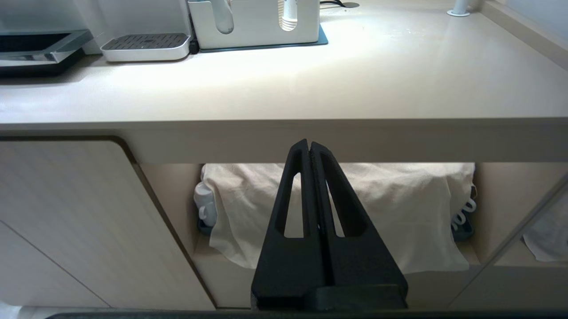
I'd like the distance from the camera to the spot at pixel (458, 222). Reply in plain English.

The depth is 31.3 inches.

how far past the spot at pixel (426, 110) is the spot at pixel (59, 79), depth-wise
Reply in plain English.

The spot at pixel (59, 79) is farther by 5.4 inches.

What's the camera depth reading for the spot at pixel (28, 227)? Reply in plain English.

I'd estimate 27.6 inches.

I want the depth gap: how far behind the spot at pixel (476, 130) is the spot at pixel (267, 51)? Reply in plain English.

The gap is 7.8 inches.

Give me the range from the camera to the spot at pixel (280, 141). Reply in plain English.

Close to 18.9 inches.

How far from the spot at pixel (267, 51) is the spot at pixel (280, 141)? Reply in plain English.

I get 10.8 inches.

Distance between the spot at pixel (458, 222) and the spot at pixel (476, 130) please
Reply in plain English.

17.5 inches or so.

